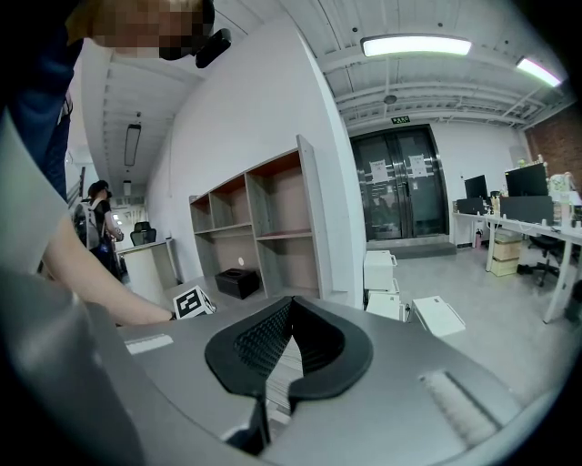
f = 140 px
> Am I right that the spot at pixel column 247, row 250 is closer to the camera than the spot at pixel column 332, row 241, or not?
No
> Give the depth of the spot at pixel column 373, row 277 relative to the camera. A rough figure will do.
1098mm
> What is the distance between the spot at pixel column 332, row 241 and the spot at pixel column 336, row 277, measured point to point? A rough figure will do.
148mm
